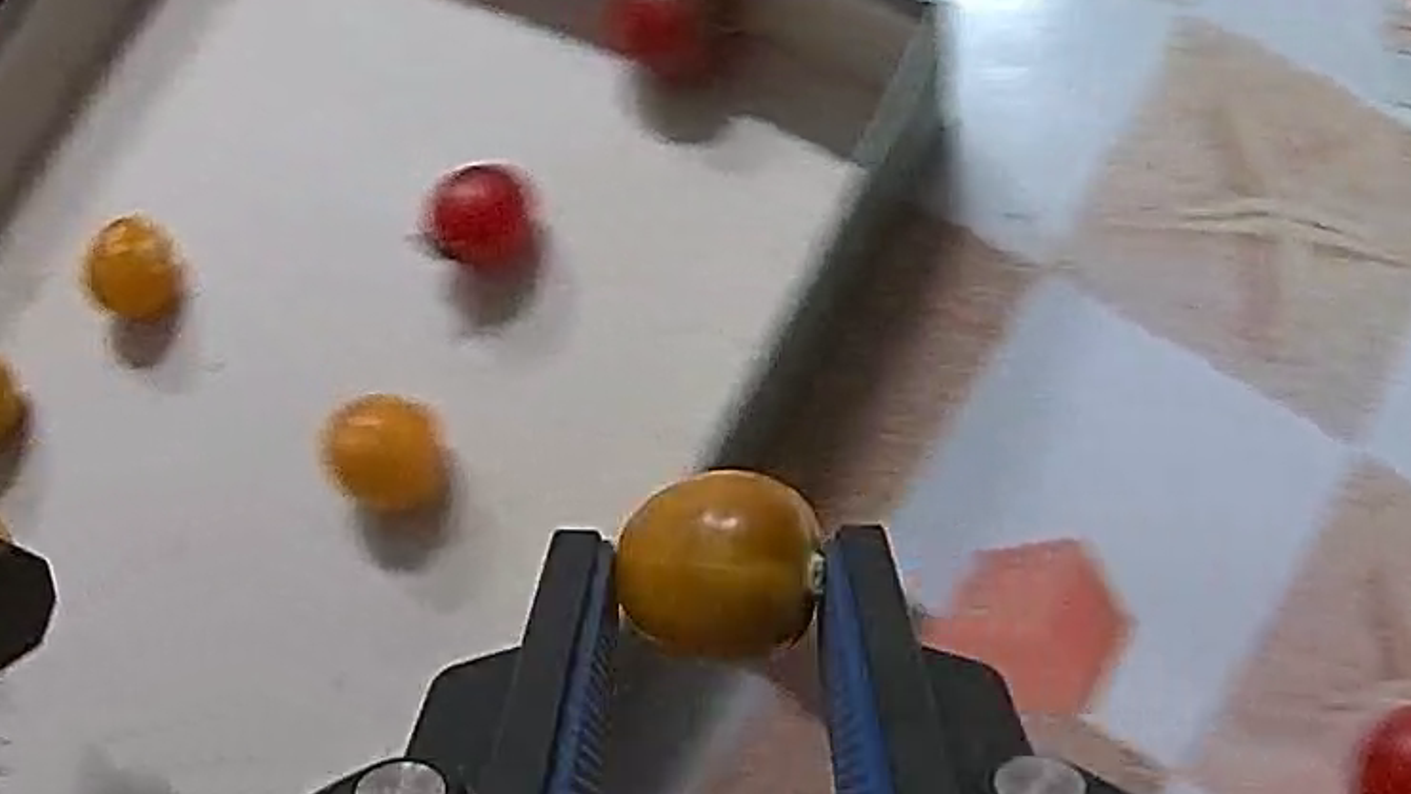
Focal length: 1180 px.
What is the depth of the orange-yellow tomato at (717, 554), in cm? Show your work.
Actual size ≈ 2.0 cm
Edge pixels: (706, 658), (726, 471)
Apparent size = √((726 - 706)² + (658 - 471)²) = 188 px
Distance = focal length × actual size / apparent size = 1180 × 2.0 / 188 = 12.6 cm
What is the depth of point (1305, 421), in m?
0.186
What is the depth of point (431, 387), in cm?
22.1
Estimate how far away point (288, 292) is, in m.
0.235
